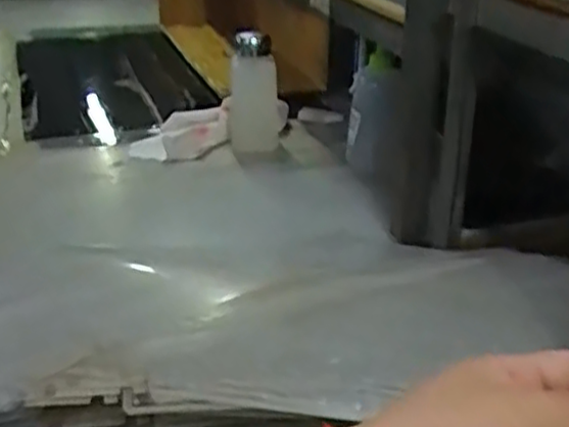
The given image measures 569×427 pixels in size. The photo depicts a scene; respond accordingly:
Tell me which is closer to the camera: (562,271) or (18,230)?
(562,271)

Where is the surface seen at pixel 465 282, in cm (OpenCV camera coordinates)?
(12.0, 4.6, 50.8)

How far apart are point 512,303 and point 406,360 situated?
10.1cm

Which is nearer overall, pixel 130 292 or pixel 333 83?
pixel 130 292

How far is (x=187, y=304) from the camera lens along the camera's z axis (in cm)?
47.6

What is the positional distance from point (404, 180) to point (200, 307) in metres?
0.249

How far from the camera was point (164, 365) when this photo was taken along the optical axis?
431 mm

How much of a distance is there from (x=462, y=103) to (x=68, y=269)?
0.305m

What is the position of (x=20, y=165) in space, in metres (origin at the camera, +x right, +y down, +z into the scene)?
(-0.290, -0.052, 0.840)

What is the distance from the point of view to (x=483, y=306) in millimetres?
495

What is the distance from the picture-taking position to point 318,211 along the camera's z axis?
2.445 feet

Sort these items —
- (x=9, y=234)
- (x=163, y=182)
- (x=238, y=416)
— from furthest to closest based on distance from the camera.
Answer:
(x=163, y=182) > (x=9, y=234) > (x=238, y=416)

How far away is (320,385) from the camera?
16.76 inches

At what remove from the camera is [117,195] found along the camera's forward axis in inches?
33.50

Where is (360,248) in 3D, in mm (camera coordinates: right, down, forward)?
(73, 34, 734)

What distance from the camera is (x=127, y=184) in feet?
2.818

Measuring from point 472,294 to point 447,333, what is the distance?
45mm

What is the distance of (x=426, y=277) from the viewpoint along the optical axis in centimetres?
50.7

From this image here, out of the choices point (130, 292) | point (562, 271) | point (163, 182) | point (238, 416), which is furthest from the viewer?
point (163, 182)

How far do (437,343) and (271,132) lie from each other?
0.479 m

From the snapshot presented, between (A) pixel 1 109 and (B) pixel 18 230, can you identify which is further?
(A) pixel 1 109

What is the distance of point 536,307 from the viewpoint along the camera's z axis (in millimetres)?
503

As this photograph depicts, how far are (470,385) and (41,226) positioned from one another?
574mm
